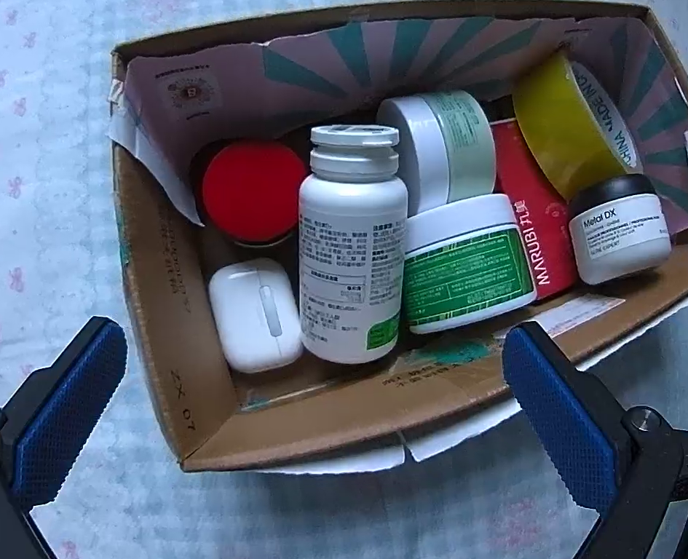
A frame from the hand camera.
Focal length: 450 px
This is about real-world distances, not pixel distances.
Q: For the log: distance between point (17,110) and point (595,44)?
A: 13.9 inches
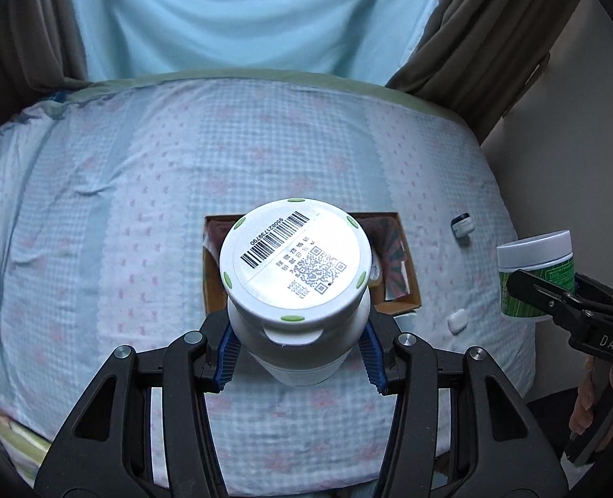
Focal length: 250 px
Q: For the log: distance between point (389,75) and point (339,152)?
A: 19.3 inches
